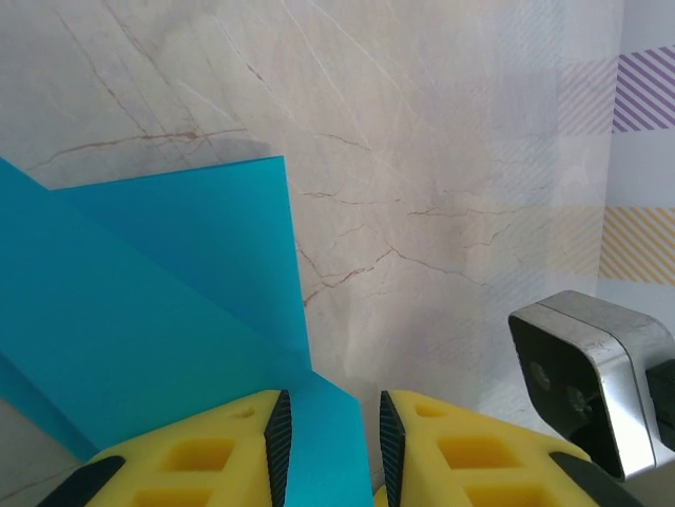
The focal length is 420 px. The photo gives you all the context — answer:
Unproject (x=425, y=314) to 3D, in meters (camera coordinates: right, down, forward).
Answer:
(0.039, 0.024, 0.171)

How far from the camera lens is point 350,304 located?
0.13m

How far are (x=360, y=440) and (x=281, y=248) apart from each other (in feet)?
0.21

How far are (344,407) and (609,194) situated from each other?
527mm

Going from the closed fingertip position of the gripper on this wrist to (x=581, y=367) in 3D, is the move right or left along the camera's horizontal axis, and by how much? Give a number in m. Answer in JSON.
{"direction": "right", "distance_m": 0.067}

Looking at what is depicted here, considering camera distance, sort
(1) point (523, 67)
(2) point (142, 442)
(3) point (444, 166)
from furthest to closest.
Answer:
1. (1) point (523, 67)
2. (3) point (444, 166)
3. (2) point (142, 442)

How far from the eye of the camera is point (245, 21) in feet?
0.31

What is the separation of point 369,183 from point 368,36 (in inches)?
1.76

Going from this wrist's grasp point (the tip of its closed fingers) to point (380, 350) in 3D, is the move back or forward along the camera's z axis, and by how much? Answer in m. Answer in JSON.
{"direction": "forward", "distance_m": 0.056}

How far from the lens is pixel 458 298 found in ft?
0.63

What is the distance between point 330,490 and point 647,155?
0.55 meters

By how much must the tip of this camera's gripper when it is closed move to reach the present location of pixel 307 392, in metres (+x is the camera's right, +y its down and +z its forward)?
(-0.007, -0.001, 0.011)

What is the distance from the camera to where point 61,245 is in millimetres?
63

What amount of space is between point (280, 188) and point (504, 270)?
0.592 feet

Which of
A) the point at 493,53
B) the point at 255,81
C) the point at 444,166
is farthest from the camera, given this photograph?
the point at 493,53

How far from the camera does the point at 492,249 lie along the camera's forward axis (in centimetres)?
21.7

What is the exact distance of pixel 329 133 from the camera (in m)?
0.12

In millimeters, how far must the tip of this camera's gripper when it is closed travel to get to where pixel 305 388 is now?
12

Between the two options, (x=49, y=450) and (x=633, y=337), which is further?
(x=633, y=337)

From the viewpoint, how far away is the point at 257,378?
0.301 feet

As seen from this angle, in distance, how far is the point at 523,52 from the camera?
223 mm

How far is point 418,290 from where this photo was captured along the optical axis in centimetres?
16.5

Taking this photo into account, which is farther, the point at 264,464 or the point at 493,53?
the point at 493,53

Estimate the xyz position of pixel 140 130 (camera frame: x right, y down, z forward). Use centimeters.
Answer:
(-3.7, -2.4, 8.0)

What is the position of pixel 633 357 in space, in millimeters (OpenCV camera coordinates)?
(74, 25, 101)

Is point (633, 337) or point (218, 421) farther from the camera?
point (633, 337)

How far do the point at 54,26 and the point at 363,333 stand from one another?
0.368ft
